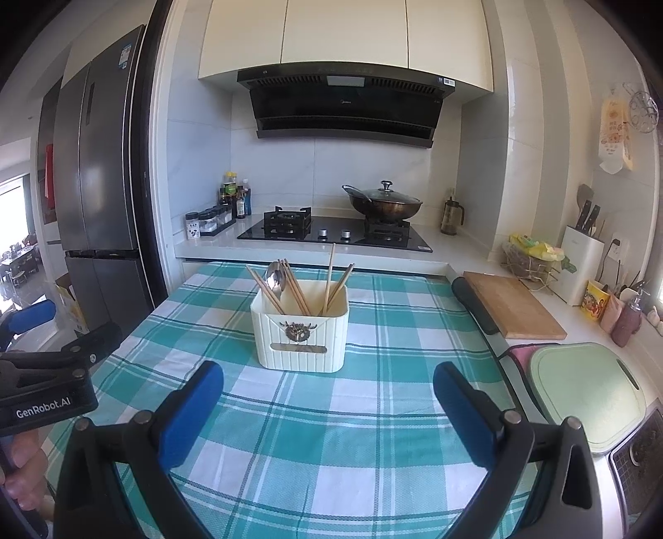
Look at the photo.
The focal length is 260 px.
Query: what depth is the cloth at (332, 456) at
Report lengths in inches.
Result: Around 11.8 inches.
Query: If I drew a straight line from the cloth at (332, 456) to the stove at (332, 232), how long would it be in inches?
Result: Looks like 34.3 inches.
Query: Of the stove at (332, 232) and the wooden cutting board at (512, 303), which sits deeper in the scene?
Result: the stove
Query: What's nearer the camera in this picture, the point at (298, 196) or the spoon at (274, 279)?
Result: It's the spoon at (274, 279).
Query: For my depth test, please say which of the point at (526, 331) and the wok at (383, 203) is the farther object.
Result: My answer is the wok at (383, 203).
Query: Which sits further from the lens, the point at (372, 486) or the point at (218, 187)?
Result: The point at (218, 187), it's more distant.
